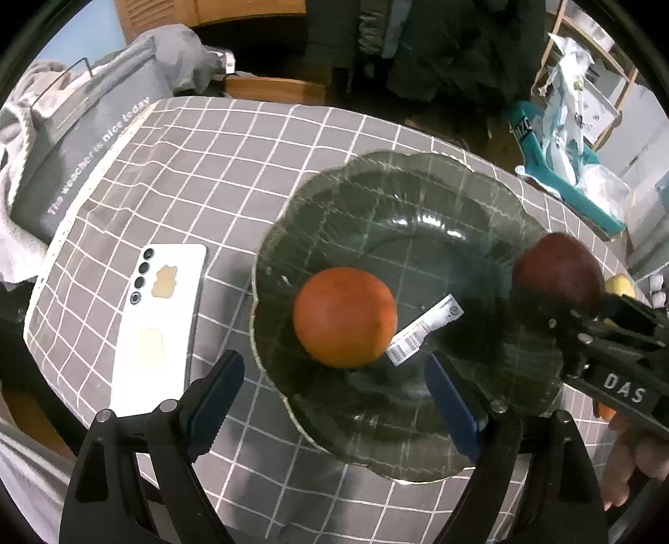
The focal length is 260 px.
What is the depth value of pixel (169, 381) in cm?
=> 15.3 cm
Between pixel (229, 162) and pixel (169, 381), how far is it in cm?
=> 21.8 cm
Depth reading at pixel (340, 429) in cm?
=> 14.7 cm
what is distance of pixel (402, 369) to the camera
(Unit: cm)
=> 17.9 cm
